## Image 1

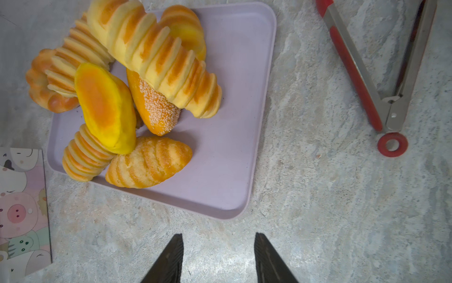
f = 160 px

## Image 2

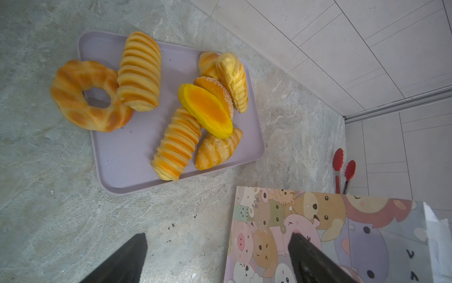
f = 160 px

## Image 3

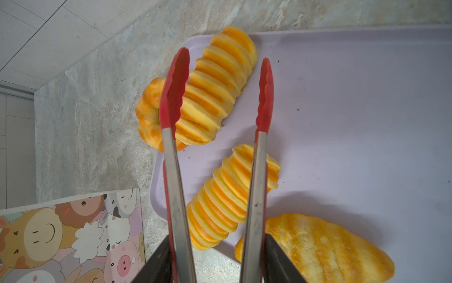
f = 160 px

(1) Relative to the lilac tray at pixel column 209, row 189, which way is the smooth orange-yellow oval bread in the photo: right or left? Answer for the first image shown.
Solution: left
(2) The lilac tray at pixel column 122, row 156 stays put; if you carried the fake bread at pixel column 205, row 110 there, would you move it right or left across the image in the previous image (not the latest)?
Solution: left
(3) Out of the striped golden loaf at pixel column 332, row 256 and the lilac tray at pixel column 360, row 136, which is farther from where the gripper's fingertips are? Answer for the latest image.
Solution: the lilac tray
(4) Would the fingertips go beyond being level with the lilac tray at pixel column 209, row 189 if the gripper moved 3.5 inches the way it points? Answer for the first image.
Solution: no
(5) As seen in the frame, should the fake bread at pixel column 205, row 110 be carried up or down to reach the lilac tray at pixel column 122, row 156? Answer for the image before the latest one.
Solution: down
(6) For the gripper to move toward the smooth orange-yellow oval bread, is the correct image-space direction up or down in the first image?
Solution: up
